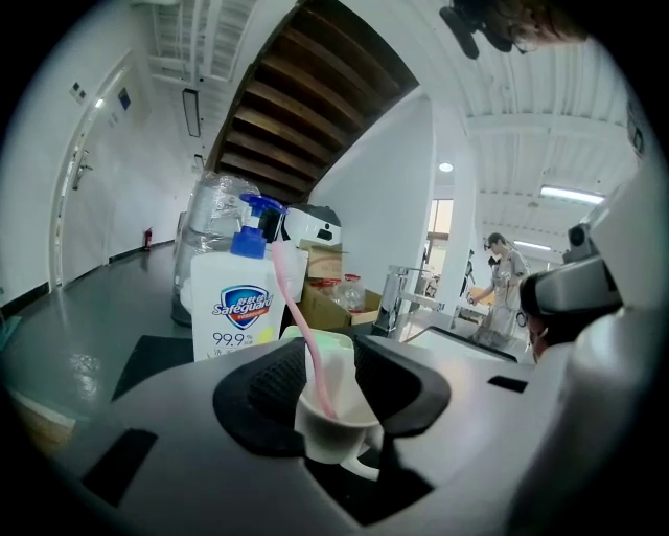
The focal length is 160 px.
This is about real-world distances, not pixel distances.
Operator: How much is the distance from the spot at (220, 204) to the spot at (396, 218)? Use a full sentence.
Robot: The distance from the spot at (220, 204) to the spot at (396, 218) is 129.1 cm.
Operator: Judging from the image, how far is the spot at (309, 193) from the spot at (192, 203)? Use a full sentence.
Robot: The real-world distance between the spot at (309, 193) and the spot at (192, 203) is approximately 156.1 cm.
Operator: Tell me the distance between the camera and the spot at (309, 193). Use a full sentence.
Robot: By my estimate, the spot at (309, 193) is 211.0 cm from the camera.
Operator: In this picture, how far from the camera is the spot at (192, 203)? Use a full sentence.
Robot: The range from the camera to the spot at (192, 203) is 80.4 cm.
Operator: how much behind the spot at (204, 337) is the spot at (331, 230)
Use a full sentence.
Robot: Depth-wise, the spot at (331, 230) exceeds the spot at (204, 337) by 127.5 cm.
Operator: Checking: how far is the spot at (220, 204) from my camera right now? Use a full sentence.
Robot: The distance between the lens and the spot at (220, 204) is 88.0 cm.
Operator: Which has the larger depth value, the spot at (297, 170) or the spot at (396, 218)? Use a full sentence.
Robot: Given the spot at (297, 170) and the spot at (396, 218), the farther one from the lens is the spot at (297, 170).
